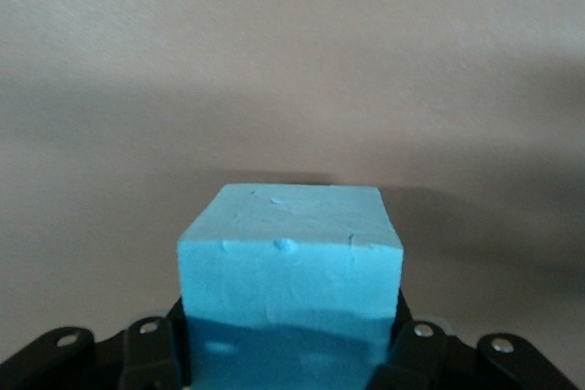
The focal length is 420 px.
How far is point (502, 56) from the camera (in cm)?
20.2
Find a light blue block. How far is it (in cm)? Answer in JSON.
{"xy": [290, 268], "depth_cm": 11.1}
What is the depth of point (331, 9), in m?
0.201
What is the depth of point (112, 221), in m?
0.218
